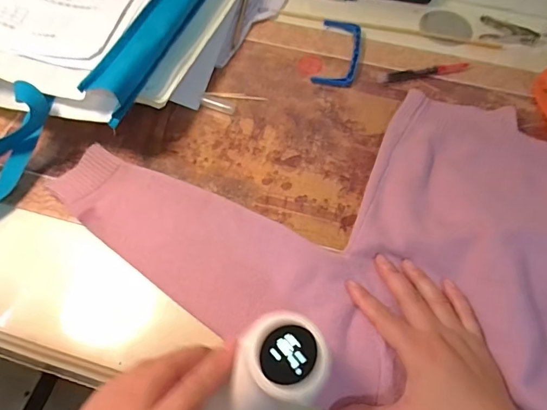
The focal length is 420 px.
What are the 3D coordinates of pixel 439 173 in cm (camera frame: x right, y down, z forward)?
(16.5, -3.1, 41.7)

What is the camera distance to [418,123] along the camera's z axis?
0.454 m

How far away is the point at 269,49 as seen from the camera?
1.723 ft

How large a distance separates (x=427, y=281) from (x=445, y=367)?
0.084m

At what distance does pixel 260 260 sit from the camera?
371mm

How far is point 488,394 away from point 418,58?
38.9 cm

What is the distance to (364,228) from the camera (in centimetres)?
38.1

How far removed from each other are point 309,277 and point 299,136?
0.542ft

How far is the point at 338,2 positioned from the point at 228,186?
326 millimetres

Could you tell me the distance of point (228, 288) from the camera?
1.189ft

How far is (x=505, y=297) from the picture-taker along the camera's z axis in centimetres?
34.5

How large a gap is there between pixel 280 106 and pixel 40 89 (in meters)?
0.241

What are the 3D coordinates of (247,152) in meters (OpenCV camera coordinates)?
(-0.027, -0.055, 0.442)

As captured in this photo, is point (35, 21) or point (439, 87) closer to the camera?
point (35, 21)

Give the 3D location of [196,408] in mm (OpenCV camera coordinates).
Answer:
(-44, 115, 238)

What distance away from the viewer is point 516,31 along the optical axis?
0.545 m

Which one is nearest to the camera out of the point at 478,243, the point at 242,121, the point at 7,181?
the point at 478,243

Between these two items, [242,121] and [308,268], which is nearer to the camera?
[308,268]

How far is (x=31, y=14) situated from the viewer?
1.429 ft

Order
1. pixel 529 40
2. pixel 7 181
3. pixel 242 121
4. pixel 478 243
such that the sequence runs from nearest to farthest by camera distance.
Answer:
pixel 478 243
pixel 7 181
pixel 242 121
pixel 529 40

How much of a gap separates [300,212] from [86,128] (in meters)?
0.240

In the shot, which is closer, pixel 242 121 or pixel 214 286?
pixel 214 286

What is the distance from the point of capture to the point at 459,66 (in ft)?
1.653
